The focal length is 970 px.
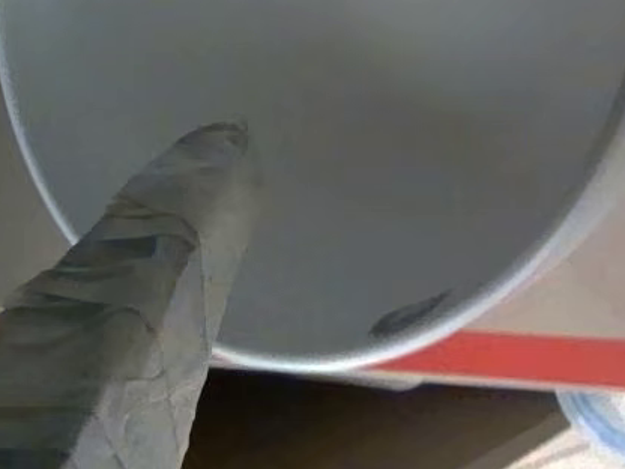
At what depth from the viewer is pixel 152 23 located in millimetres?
179

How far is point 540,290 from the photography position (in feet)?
0.597

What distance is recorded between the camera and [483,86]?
0.168 meters

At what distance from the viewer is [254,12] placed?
0.181 meters

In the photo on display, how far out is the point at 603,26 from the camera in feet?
0.502

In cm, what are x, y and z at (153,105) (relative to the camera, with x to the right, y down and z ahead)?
(-2.6, -2.2, 17.6)

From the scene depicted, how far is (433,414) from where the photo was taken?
57.8 cm

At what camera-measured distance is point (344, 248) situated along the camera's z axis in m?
0.159

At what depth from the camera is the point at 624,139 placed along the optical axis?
0.108m

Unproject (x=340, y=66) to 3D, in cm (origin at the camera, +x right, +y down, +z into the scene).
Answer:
(0.6, -3.1, 18.1)

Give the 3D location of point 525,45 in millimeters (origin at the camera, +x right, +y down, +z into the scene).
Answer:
(36, -33, 163)

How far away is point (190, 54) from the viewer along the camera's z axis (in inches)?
7.06

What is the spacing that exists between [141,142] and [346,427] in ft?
1.346
